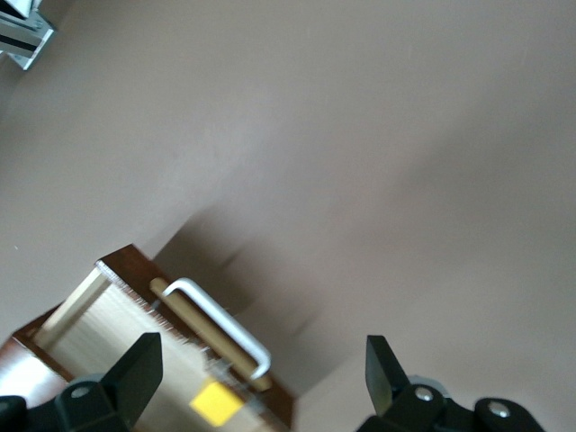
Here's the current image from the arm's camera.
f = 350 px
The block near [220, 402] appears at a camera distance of 442 mm.
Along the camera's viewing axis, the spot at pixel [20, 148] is 582 mm out.
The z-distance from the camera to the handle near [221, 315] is 439 mm.
